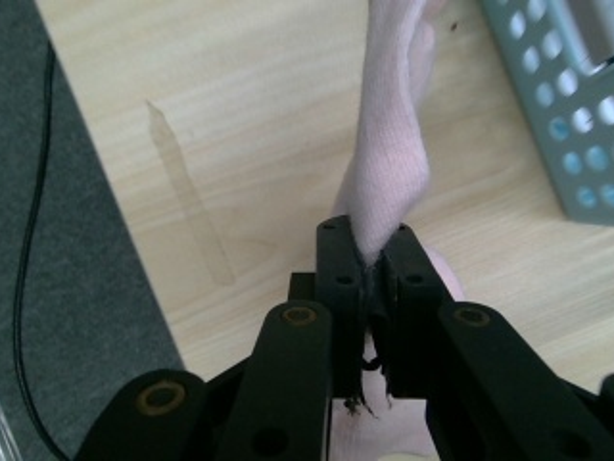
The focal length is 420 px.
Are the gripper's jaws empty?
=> No, they're holding pink fabric.
Tell me the distance from the viewpoint to the basket near (590, 116). Report lengths in metres. Just the number.
=> 0.143
Compared with the pink sock near (390, 164), is the spot at (528, 241) closer to the camera? Answer yes or no.
=> no
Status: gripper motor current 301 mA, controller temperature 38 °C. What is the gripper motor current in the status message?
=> The gripper motor current is 301 mA.
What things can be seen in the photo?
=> A black gripper, pale pink knitted fabric that looks like a sock, a light wooden tabletop, part of a container with round holes, a dark cable and a grey floor.
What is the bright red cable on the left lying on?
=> The cable is black, and it's on the grey floor.
